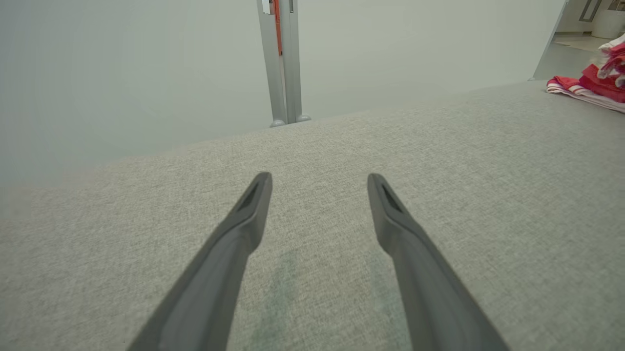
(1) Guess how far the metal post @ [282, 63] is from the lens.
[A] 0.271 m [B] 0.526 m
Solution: [B]
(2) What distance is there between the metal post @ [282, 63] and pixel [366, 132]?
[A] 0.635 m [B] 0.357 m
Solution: [B]
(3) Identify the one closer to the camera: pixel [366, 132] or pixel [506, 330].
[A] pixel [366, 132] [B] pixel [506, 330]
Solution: [B]
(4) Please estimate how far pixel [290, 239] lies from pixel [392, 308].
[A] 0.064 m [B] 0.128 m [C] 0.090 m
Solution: [A]
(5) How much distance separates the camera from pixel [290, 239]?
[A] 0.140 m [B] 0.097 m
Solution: [A]
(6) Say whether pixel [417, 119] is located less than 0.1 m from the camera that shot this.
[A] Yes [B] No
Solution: [B]
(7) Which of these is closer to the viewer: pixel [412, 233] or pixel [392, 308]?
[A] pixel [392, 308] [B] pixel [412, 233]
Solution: [B]
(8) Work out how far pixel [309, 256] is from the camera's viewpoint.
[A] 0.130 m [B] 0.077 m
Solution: [A]
